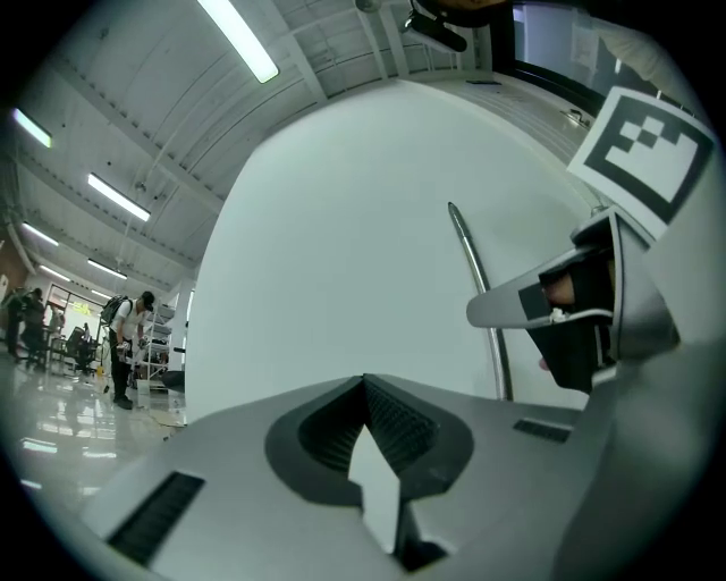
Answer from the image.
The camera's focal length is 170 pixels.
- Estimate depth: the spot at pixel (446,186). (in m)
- about 0.341 m
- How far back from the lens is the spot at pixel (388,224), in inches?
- about 14.1 in
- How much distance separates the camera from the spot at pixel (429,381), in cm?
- about 23.5 cm
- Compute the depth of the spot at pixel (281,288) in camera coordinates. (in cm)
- about 40.2 cm
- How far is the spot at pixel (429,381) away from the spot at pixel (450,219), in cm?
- about 30.3 cm
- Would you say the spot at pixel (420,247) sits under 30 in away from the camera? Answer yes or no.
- yes
